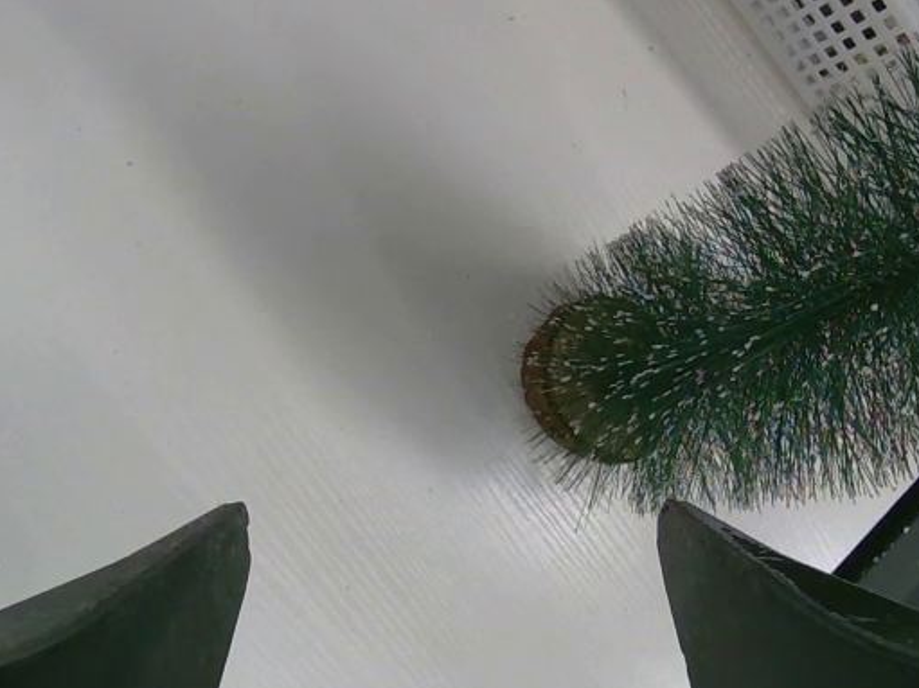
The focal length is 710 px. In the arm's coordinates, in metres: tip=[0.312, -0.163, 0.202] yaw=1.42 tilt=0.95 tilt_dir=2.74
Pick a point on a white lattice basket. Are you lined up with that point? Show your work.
White lattice basket: at (828, 42)
Where the gripper would land if it went straight down: (324, 481)
Gap right in the image ≈ 0.265 m
Gap up in the image ≈ 0.234 m
Image right, in the arm's axes = (cos(yaw), sin(yaw)) = (cos(1.42), sin(1.42)) = (0.150, 0.989)
Image up, in the arm's axes = (-sin(yaw), cos(yaw)) = (-0.989, 0.150)
Move = gap right × image right + gap up × image up = 0.265 × (0.150, 0.989) + 0.234 × (-0.989, 0.150) = (-0.192, 0.297) m
Goal = tip + move = (0.312, -0.163) + (-0.192, 0.297) = (0.120, 0.134) m
Distance to move = √((-0.192)² + 0.297²) = 0.354 m
Lined up (within 0.02 m)? 0.354 ≥ 0.02, so no
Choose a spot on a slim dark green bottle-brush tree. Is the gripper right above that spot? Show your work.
Slim dark green bottle-brush tree: at (792, 336)
Where the gripper would land if it went straight down: (324, 481)
Gap right in the image ≈ 0.117 m
Gap up in the image ≈ 0.047 m
Image right, in the arm's axes = (cos(yaw), sin(yaw)) = (cos(1.42), sin(1.42)) = (0.150, 0.989)
Image up, in the arm's axes = (-sin(yaw), cos(yaw)) = (-0.989, 0.150)
Move = gap right × image right + gap up × image up = 0.117 × (0.150, 0.989) + 0.047 × (-0.989, 0.150) = (-0.029, 0.123) m
Goal = tip + move = (0.312, -0.163) + (-0.029, 0.123) = (0.283, -0.040) m
Distance to move = √((-0.029)² + 0.123²) = 0.126 m
Lined up (within 0.02 m)? 0.126 ≥ 0.02, so no
